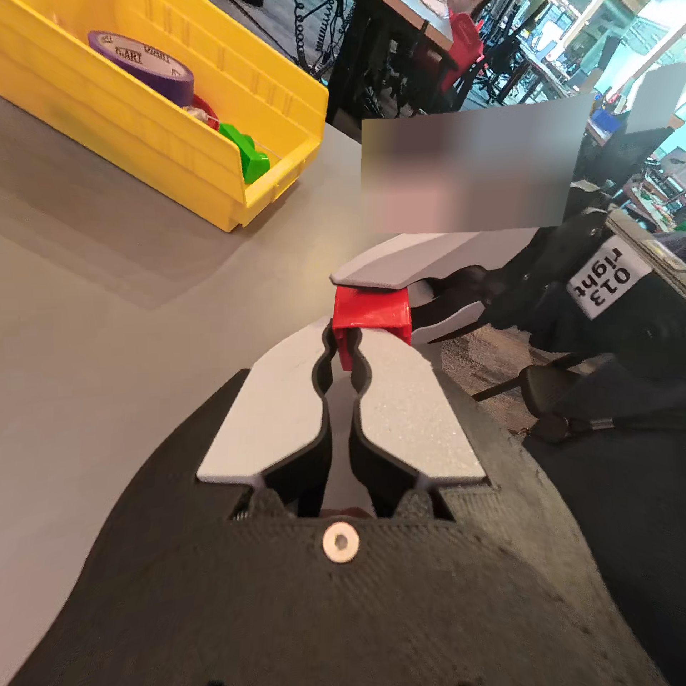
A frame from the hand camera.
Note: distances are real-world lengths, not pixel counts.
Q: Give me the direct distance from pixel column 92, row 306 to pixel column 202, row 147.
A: Roughly 156mm
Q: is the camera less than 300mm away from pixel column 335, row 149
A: No
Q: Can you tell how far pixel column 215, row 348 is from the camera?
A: Roughly 249mm
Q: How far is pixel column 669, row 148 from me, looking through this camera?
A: Roughly 3419mm
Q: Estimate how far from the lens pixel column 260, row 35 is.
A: Roughly 2301mm
